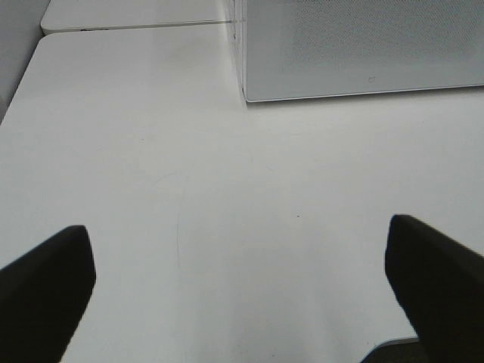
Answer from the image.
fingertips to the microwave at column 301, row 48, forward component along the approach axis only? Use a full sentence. The forward offset of the microwave at column 301, row 48 from the gripper's fingertips along the gripper's pointing direction is 372 millimeters.
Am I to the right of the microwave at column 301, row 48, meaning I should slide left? no
